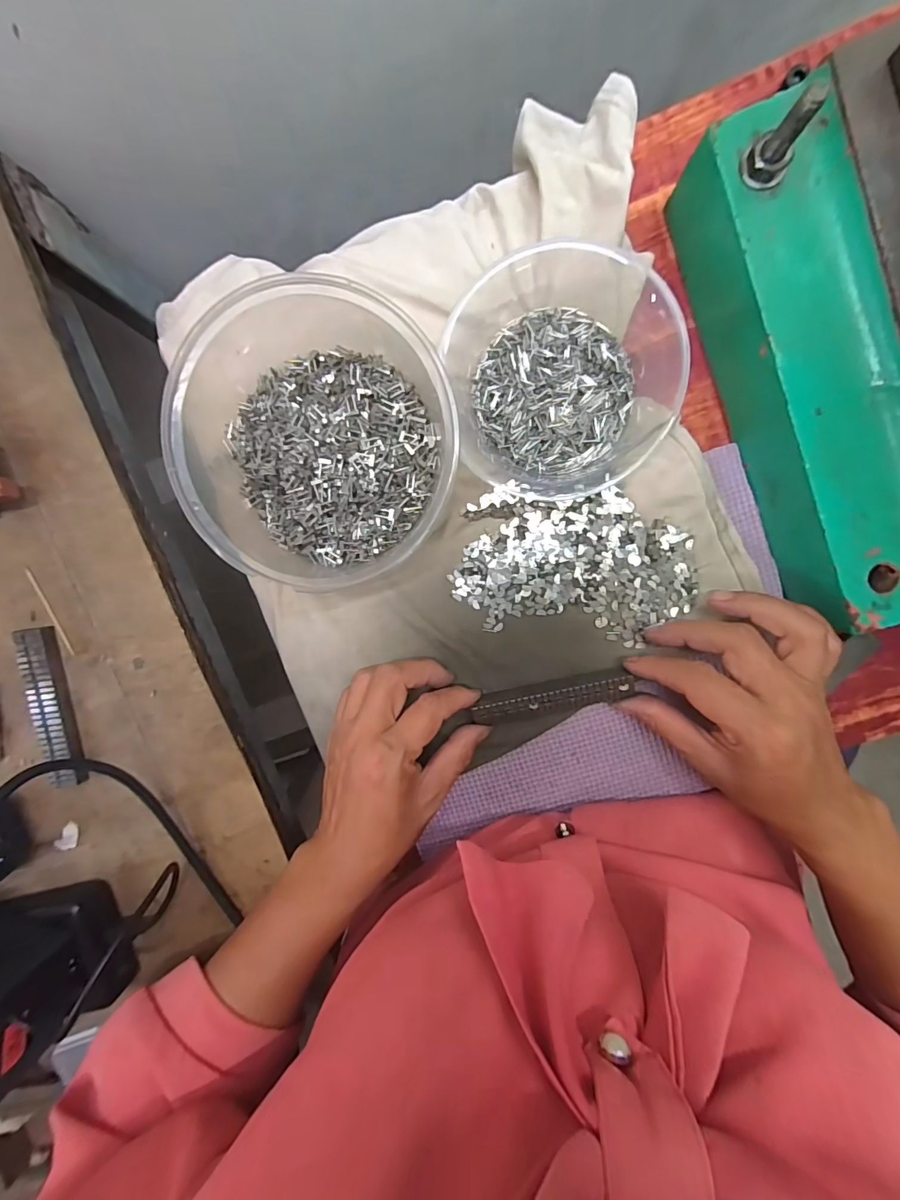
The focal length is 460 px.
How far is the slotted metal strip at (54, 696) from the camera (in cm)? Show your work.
Endpoints: (30, 628), (67, 785)
Actual span ~ 9.7 cm
Apparent span = sqrt((67 - 30)**2 + (785 - 628)**2) = 161 px
Depth = focal length * actual span / apparent span = 460 * 9.7 / 161 = 27.7 cm
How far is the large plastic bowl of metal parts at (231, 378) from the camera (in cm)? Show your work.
Endpoints: (308, 273), (308, 591)
Actual span ~ 16.9 cm
Apparent span = 591 - 273 = 318 px
Depth = focal length * actual span / apparent span = 460 * 16.9 / 318 = 24.4 cm
